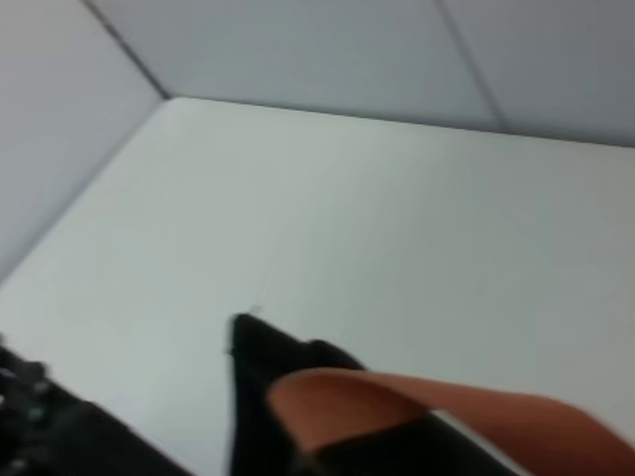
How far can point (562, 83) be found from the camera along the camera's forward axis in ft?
1.73

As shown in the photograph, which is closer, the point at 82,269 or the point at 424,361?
the point at 424,361

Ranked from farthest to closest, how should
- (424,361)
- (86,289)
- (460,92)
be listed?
(86,289)
(460,92)
(424,361)

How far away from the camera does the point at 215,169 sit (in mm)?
749

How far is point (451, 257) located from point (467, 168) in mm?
74

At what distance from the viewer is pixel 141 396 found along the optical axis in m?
0.60

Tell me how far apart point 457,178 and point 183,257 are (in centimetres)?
22.0

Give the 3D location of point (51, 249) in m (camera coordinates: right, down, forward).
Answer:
(-0.230, 0.010, 0.803)

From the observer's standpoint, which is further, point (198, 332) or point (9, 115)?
point (9, 115)

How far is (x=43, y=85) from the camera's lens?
833 millimetres

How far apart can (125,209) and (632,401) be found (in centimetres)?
48.4

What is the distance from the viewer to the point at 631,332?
0.44 metres

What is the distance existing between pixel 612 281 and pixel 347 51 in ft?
0.84

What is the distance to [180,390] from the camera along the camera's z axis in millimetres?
585

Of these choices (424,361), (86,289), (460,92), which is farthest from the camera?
(86,289)

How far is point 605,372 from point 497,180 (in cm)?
16.4

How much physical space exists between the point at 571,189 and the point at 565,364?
0.12 metres

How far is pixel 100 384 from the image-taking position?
634mm

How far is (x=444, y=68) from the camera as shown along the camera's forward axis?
1.922 feet

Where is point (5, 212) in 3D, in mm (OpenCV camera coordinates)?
(-279, -22, 832)

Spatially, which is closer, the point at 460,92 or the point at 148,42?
the point at 460,92

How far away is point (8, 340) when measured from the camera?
2.425 ft

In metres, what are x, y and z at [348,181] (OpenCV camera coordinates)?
(0.022, -0.039, 0.643)
